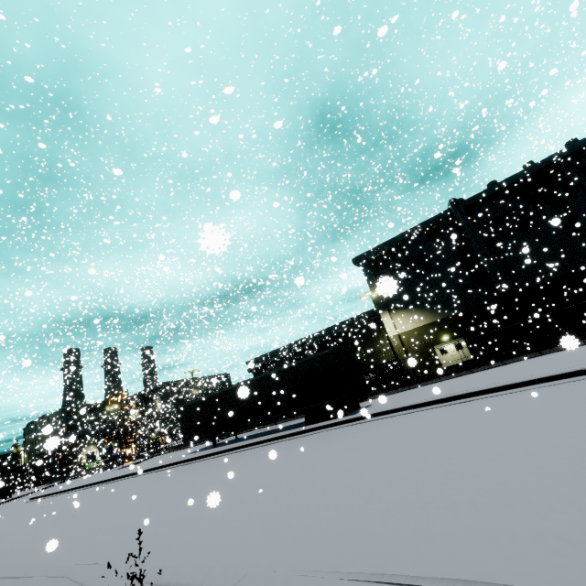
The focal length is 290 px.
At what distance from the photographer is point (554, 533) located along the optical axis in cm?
297

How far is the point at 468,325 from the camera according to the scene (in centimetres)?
3064

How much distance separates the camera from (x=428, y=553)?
10.7ft

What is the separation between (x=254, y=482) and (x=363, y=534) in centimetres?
579

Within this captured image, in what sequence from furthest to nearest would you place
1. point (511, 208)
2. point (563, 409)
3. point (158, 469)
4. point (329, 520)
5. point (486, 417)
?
point (511, 208) > point (158, 469) > point (486, 417) > point (563, 409) > point (329, 520)

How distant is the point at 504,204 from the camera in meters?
30.2

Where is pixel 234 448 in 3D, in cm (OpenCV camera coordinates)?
(-352, 939, 1772)

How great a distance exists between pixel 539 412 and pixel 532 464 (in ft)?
10.9

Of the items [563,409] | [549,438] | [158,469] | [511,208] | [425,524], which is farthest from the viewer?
[511,208]

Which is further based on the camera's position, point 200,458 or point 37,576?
point 200,458

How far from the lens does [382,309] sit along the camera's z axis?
35.2m

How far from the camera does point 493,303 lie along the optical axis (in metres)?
29.3

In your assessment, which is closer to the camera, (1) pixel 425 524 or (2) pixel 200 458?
(1) pixel 425 524

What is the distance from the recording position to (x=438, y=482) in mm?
4969

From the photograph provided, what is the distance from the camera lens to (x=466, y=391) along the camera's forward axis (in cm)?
1164

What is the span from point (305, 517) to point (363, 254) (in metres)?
33.9

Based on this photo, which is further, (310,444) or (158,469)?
(158,469)

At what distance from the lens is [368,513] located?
4668 mm

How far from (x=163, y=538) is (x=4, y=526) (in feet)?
59.8

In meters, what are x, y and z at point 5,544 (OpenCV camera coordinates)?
(-11.11, 9.72, 11.34)

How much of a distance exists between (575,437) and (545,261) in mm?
30258

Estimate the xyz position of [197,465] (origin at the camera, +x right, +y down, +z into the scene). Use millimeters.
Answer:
(-5511, 9940, 16875)

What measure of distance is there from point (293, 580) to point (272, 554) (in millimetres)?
1612
